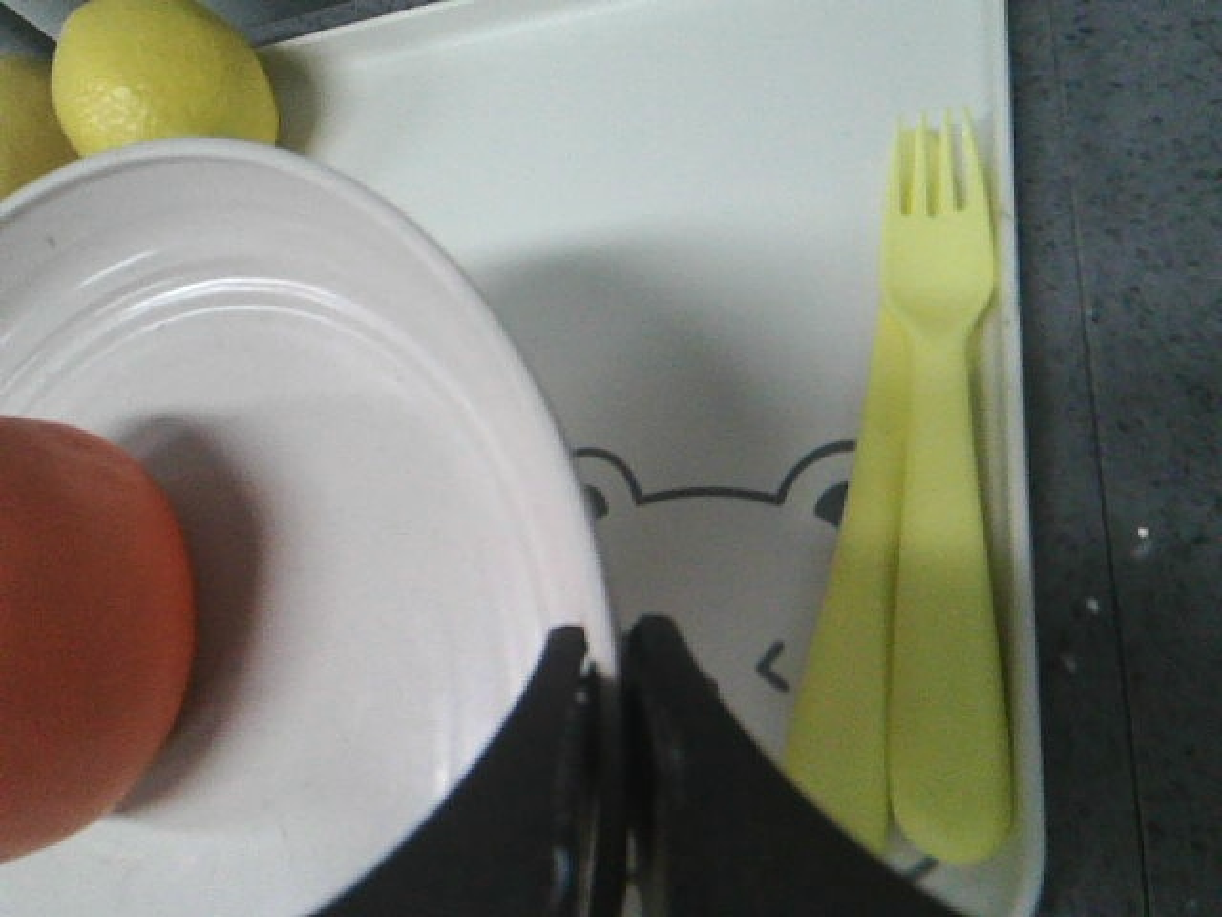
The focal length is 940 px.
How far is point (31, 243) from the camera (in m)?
0.172
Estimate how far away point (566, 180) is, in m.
0.278
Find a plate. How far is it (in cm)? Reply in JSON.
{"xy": [218, 306], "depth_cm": 17.3}
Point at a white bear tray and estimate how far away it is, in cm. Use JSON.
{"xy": [652, 180], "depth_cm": 26.6}
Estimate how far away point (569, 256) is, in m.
0.267
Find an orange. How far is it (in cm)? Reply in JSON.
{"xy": [96, 572], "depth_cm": 13.9}
